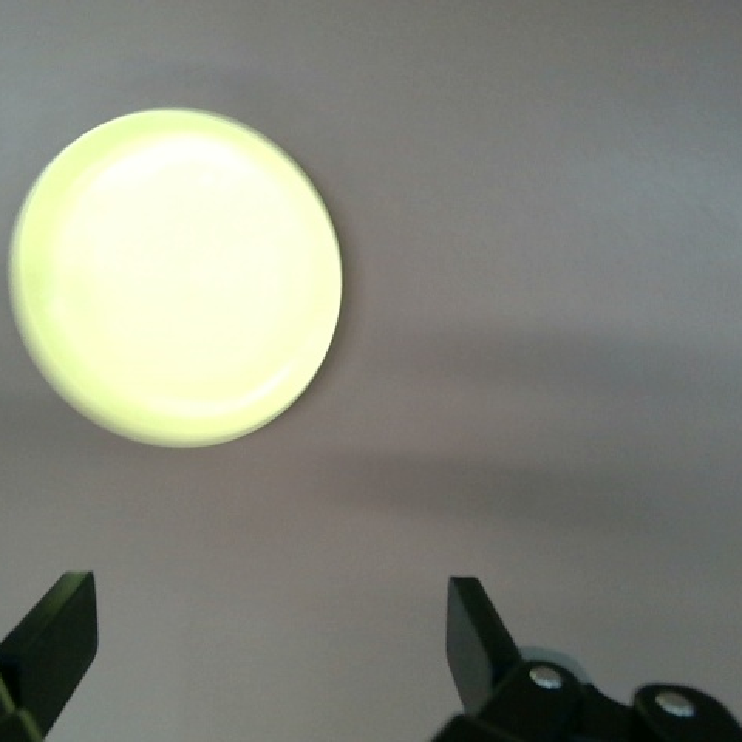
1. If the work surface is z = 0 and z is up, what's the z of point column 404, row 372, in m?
Measured up from the work surface, point column 404, row 372 is at 0.000 m.
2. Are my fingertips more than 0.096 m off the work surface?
yep
